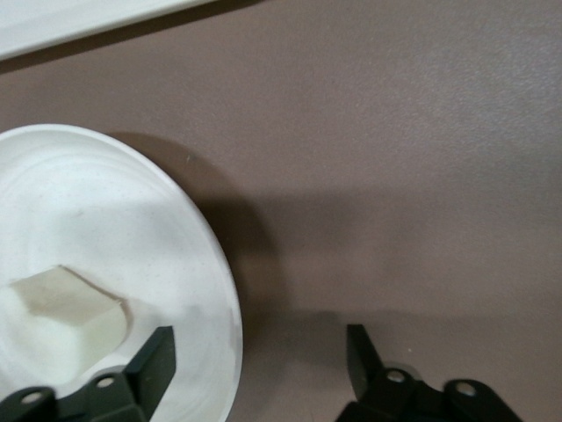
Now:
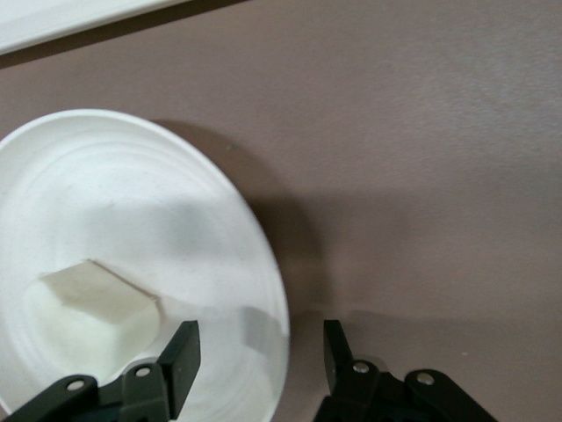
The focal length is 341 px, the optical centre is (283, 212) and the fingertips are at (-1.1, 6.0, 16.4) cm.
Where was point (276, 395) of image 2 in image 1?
[233, 392]
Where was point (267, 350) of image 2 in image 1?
[226, 349]
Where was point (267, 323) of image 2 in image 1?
[226, 323]
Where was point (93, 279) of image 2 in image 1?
[62, 285]
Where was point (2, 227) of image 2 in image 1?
out of view
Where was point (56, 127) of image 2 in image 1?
[22, 140]
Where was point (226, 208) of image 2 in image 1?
[184, 215]
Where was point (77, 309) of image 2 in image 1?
[43, 315]
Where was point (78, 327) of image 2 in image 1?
[44, 332]
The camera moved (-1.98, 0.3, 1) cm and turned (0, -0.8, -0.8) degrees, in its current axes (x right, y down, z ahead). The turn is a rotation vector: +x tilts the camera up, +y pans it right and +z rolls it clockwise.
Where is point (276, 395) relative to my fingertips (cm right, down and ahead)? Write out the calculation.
Same point in image 1: (233, 392)
Lens distortion: small
Without the rotation = (233, 392) rotated by (0, 0.8, 0.8) degrees = (235, 391)
Parallax in x = 235 - 276 = -41 px
Pixels from centre = 235 - 283 = -48 px
Depth = (focal length · move right - pixels from centre · move ahead) / parallax = (341 · (-1.98) - (-48) · 1) / (-41) = (-675.18 - (-48)) / (-41) = -627.18 / (-41) = 15.3 cm
Right of the camera = (x - centre x) · depth / focal length = (276 - 283) · 15.3 / 341 = -0.3 cm
Down from the camera = (y - centre y) · depth / focal length = (395 - 212) · 15.3 / 341 = 8.2 cm
From the fingertips = (right, down, depth) - fingertips = (-0.3, 8.2, 15.3) - (-1.1, 6.0, 16.4) = (0.8, 2.2, -1.1) cm
Between the fingers? no
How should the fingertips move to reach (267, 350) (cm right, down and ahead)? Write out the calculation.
Same point in image 1: (226, 349)
Lens distortion: small
Without the rotation = (226, 349) rotated by (0, 0.8, 0.8) degrees = (229, 348)
Parallax in x = 229 - 267 = -38 px
Pixels from centre = 229 - 283 = -54 px
Depth = (focal length · move right - pixels from centre · move ahead) / parallax = (341 · (-1.98) - (-54) · 1) / (-38) = (-675.18 - (-54)) / (-38) = -621.18 / (-38) = 16.3 cm
Right of the camera = (x - centre x) · depth / focal length = (267 - 283) · 16.3 / 341 = -0.8 cm
Down from the camera = (y - centre y) · depth / focal length = (350 - 212) · 16.3 / 341 = 6.6 cm
From the fingertips = (right, down, depth) - fingertips = (-0.8, 6.6, 16.3) - (-1.1, 6.0, 16.4) = (0.3, 0.6, -0.1) cm
Between the fingers? yes
